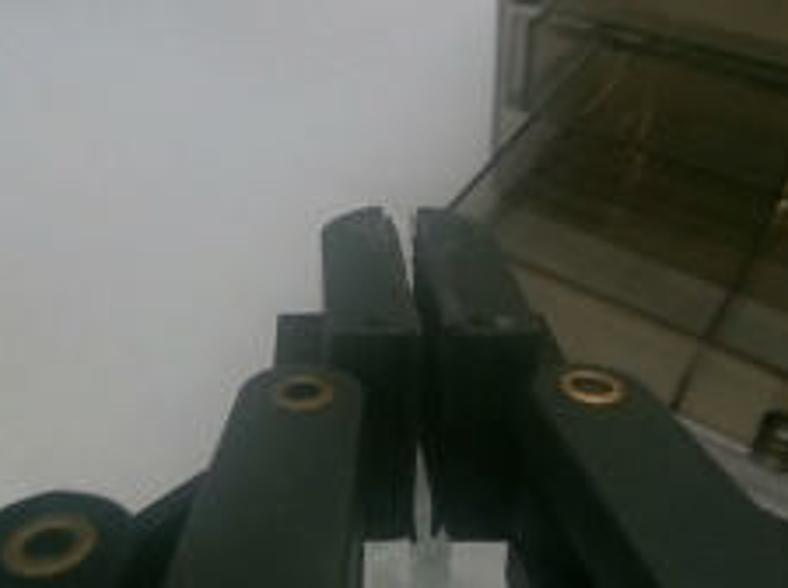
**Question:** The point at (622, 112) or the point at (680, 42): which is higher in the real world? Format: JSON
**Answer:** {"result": "point at (680, 42)"}

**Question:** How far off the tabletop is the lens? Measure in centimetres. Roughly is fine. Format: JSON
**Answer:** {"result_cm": 17}

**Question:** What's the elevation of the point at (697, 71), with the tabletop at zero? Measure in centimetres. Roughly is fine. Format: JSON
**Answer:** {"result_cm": 6}

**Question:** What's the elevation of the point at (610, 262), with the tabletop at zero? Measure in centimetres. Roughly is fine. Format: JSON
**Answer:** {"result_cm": 0}

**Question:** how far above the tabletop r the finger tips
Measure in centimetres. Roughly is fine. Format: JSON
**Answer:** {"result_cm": 9}

